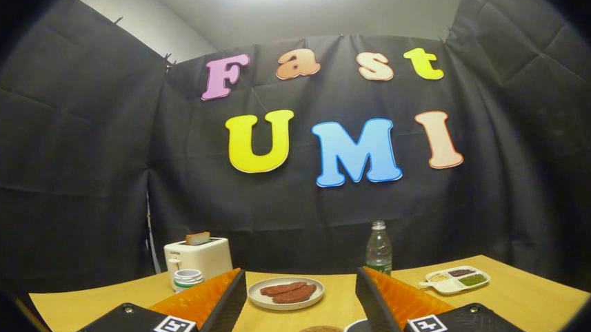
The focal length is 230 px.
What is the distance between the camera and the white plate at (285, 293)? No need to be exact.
47 centimeters
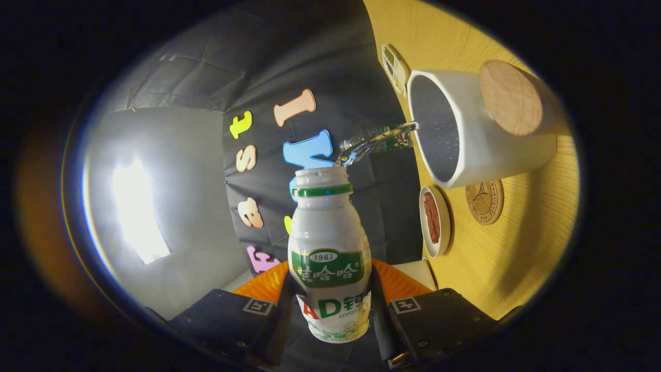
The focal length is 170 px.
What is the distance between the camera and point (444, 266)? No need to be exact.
27 centimeters
